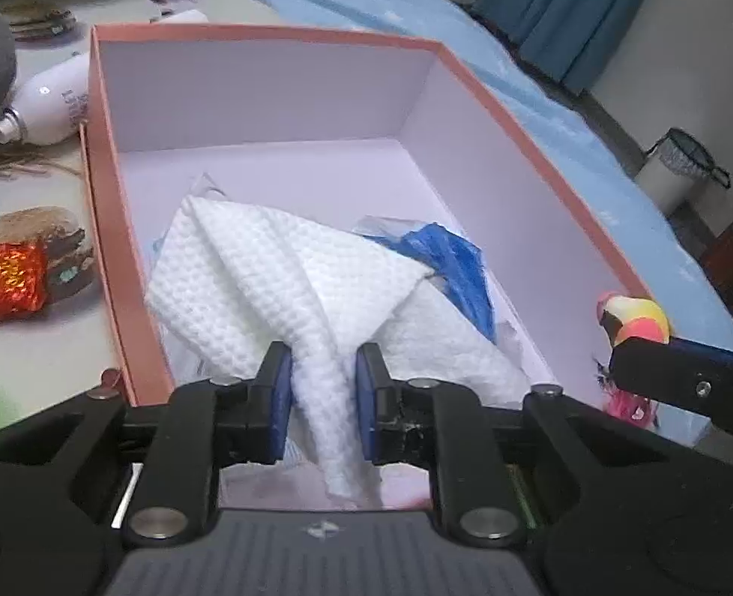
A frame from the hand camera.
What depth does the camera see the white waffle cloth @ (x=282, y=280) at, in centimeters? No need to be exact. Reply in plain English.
Seen from the camera, the white waffle cloth @ (x=282, y=280) lies at a depth of 16 centimeters.
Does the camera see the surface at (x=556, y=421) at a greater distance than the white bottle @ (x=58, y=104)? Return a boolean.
False
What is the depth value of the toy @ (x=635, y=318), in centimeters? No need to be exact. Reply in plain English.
The toy @ (x=635, y=318) has a depth from the camera of 19 centimeters.
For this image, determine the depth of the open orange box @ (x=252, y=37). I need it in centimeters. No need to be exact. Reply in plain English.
The scene depth at the open orange box @ (x=252, y=37) is 38 centimeters.
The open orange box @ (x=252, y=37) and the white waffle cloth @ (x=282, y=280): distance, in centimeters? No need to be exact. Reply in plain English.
Straight-line distance, the open orange box @ (x=252, y=37) to the white waffle cloth @ (x=282, y=280): 30 centimeters.
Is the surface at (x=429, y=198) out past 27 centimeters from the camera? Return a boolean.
True
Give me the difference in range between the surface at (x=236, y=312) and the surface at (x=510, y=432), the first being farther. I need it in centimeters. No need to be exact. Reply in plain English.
The distance from the camera to the surface at (x=236, y=312) exceeds that to the surface at (x=510, y=432) by 7 centimeters.
